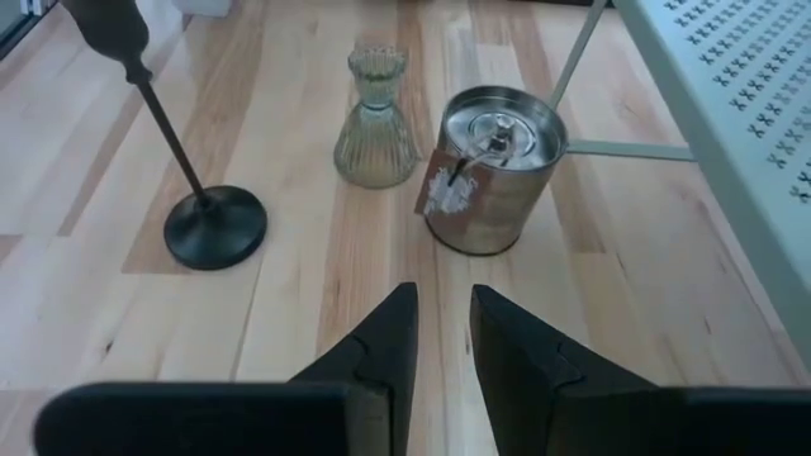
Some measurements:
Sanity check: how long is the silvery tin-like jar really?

11.4 centimetres

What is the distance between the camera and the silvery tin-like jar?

22.5 centimetres

